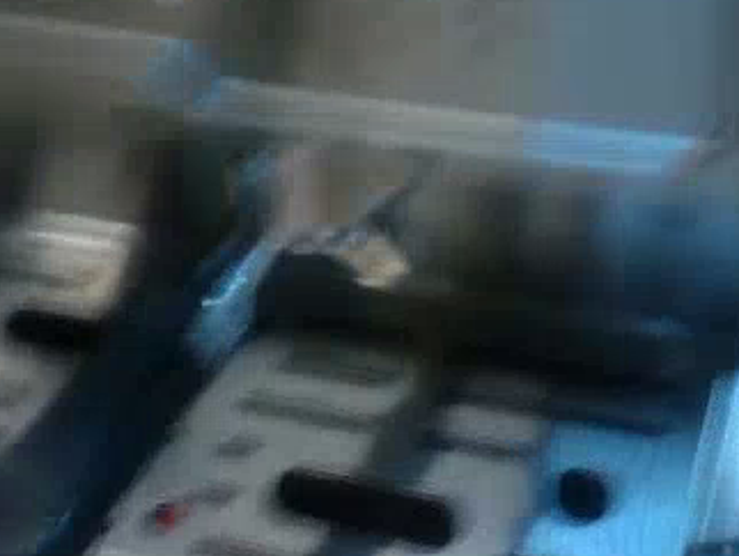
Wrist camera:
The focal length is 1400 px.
How far does the camera sit from the point at <724, 260>? Roughly is fine. -> 0.38 metres
More than 0.95 metres between the camera and the drip tray at <487, 472>? Yes or no? -> no
Compute the depth of the point at <51, 171> in camera coordinates. Roughly is fine. -> 0.45 metres
Camera-to-point at <646, 338> range? Roughly is fine. -> 0.41 metres
Is the point at <88, 518> nearer the camera than the point at <627, 334> is? Yes or no? -> yes
Estimate how far the point at <646, 338> lies from the drip tray at <487, 472> in the physical scene. Roughly is fine. -> 0.06 metres
the depth at the point at <506, 251>? Roughly is fine. -> 0.41 metres
Distance of the point at <51, 161> from the lens? Roughly is fine. -> 0.44 metres
